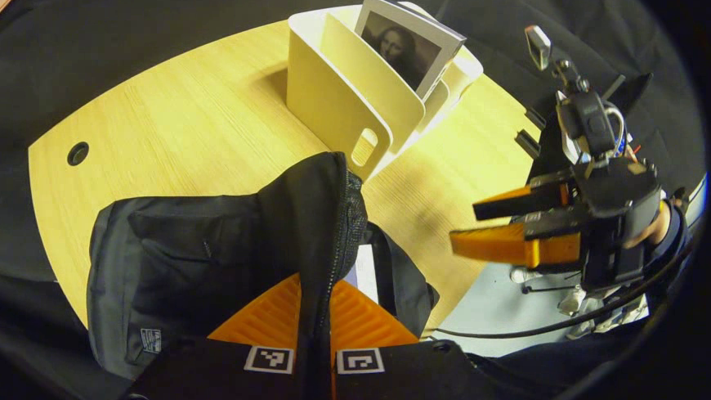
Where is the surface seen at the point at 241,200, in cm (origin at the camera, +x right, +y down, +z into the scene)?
(-15.2, 0.3, 32.7)

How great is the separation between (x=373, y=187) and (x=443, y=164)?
16.9 cm

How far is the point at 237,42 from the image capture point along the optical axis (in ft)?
1.565

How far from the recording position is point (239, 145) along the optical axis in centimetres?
38.7

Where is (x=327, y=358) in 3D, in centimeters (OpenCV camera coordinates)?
(-0.7, 6.3, 7.5)

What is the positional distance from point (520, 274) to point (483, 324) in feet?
1.351

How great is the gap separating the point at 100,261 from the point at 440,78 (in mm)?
583

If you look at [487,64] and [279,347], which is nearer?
[279,347]

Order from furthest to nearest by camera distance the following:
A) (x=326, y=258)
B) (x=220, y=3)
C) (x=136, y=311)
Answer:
1. (x=220, y=3)
2. (x=136, y=311)
3. (x=326, y=258)

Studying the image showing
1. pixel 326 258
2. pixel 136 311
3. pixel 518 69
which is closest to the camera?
pixel 326 258

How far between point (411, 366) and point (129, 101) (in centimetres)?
62.8

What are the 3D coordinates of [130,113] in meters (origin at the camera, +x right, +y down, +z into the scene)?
(-0.438, -0.187, 0.345)

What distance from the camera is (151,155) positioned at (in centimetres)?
33.3

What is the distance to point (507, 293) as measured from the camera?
1.358 meters

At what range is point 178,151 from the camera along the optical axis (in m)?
0.352

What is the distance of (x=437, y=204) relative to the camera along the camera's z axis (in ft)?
1.491

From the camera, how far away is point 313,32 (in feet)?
1.099

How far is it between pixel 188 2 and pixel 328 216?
567 mm

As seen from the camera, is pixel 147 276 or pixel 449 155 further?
pixel 449 155

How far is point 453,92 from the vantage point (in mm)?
469

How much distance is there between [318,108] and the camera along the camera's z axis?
372mm

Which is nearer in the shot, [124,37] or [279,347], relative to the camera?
[279,347]

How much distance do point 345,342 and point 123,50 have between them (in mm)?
633
